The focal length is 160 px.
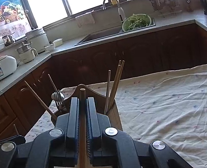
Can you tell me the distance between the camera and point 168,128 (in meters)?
0.39

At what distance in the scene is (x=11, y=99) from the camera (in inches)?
41.89

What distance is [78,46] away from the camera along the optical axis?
1.44 metres

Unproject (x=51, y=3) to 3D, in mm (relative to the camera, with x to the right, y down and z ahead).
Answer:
(-749, -1180, 1997)

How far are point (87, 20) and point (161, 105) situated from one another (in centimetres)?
161.5

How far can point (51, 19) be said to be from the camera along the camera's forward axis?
2.14 meters

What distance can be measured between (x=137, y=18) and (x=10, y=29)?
1666mm

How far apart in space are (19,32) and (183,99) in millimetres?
2236

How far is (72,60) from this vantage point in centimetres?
152.4

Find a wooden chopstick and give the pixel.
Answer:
(82, 161)

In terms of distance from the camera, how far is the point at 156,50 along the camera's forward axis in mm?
1254

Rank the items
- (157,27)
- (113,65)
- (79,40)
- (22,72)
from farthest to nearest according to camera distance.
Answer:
(79,40) → (113,65) → (22,72) → (157,27)

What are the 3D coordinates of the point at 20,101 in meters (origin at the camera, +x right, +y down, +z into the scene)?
(-0.673, 0.161, 1.151)

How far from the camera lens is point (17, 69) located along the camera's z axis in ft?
4.56

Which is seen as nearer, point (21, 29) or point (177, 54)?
point (177, 54)

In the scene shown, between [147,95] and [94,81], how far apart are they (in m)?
1.07

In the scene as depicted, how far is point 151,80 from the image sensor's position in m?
0.59

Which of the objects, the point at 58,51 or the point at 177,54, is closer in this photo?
the point at 177,54
